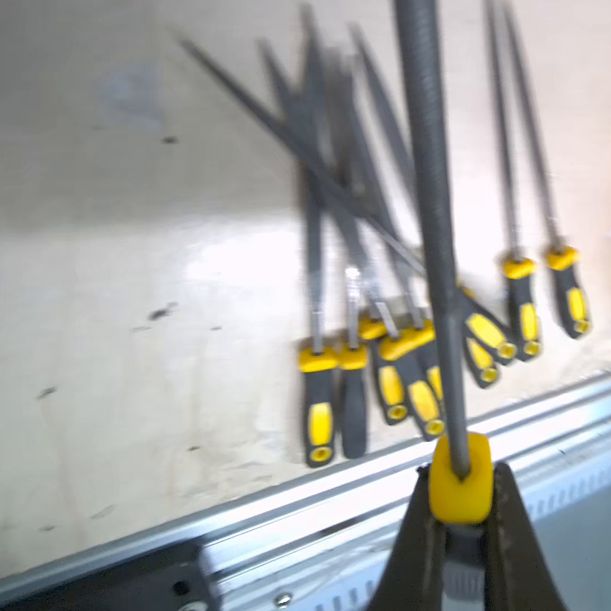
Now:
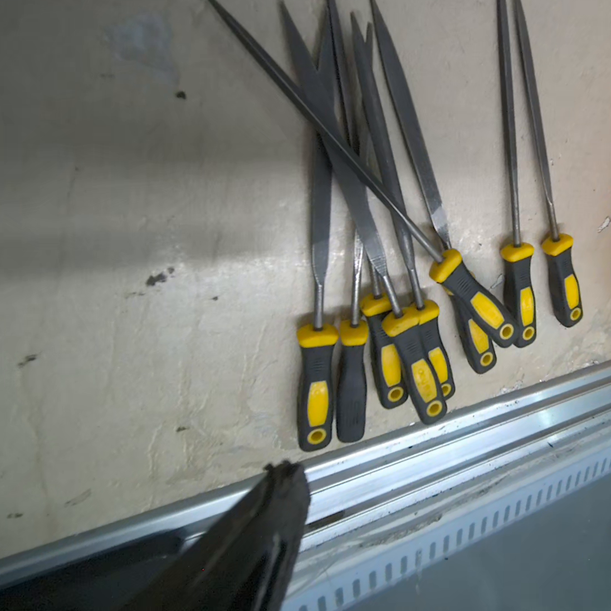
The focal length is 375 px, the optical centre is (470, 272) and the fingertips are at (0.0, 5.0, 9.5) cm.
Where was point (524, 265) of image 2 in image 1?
[525, 282]
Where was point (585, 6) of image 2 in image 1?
[585, 14]
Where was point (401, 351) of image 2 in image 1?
[399, 373]
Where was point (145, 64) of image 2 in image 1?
[134, 113]
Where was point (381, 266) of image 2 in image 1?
[376, 292]
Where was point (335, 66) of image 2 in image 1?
[320, 99]
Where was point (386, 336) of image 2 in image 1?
[384, 360]
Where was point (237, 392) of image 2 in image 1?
[244, 413]
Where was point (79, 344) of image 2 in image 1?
[92, 376]
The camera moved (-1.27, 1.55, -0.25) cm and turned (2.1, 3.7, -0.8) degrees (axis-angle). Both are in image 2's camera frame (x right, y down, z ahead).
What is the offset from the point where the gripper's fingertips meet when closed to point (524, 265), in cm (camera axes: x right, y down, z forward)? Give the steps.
Match in image 1: (525, 282)
Lens distortion: small
With the camera's turn undone = (525, 282) rotated by (-2.1, -3.7, 0.8) degrees = (500, 296)
Disparity in y = 296 − 265 = 31 px
Pixels from centre = 296 − 272 = 24 px
Depth = (focal length × move down − pixels from centre × move ahead) / disparity = (375 × 1.55 − 24 × (-0.25)) / 31 = (581.25 − (-6)) / 31 = 587.25 / 31 = 18.9 cm
Right of the camera = (x − centre x) × depth / focal length = (524 − 470) × 18.9 / 375 = 2.7 cm
Down from the camera = (y − centre y) × depth / focal length = (265 − 272) × 18.9 / 375 = -0.4 cm
From the fingertips = (right, down, depth) − fingertips = (2.7, -0.4, 18.9) − (0.0, 5.0, 9.5) = (2.7, -5.4, 9.4) cm
Between the fingers? no
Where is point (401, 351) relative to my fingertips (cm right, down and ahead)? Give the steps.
Match in image 1: (399, 373)
Lens distortion: small
With the camera's turn undone = (399, 373) rotated by (-2.1, -3.7, 0.8) degrees = (371, 388)
Disparity in y = 388 − 351 = 37 px
Pixels from centre = 388 − 272 = 116 px
Depth = (focal length × move down − pixels from centre × move ahead) / disparity = (375 × 1.55 − 116 × (-0.25)) / 37 = (581.25 − (-29)) / 37 = 610.25 / 37 = 16.5 cm
Right of the camera ≈ -3.0 cm
Down from the camera ≈ 3.3 cm
From the fingertips = (right, down, depth) − fingertips = (-3.0, 3.3, 16.5) − (0.0, 5.0, 9.5) = (-3.0, -1.7, 7.0) cm
Between the fingers? no
